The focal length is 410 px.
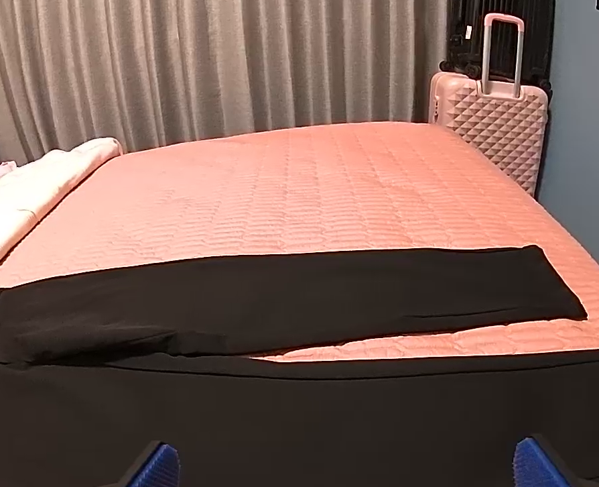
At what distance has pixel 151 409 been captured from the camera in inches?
12.63

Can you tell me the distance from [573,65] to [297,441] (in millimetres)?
1383

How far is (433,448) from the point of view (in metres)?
0.273

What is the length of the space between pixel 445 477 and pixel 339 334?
0.183 metres

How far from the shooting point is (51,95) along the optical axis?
1.585 m

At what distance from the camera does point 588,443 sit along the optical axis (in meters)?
0.252

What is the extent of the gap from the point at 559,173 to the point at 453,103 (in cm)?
44.8

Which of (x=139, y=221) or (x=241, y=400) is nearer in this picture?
(x=241, y=400)

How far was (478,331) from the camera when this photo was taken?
0.394 m

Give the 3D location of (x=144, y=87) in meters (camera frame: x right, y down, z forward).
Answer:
(-0.684, -0.700, 1.635)

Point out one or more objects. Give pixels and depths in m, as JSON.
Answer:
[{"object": "pink suitcase", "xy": [494, 119], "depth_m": 1.258}, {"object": "salmon quilted bed", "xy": [313, 192], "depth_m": 0.767}]

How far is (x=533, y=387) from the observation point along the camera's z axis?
0.314 metres

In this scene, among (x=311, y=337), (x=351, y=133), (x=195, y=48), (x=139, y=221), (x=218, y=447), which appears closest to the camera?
(x=218, y=447)

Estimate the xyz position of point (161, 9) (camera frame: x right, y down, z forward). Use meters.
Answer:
(-0.593, -0.996, 1.461)

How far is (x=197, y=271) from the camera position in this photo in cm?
54.0

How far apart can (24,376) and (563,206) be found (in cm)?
151.9

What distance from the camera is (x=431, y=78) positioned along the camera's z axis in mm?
1496

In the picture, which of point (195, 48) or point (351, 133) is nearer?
point (351, 133)
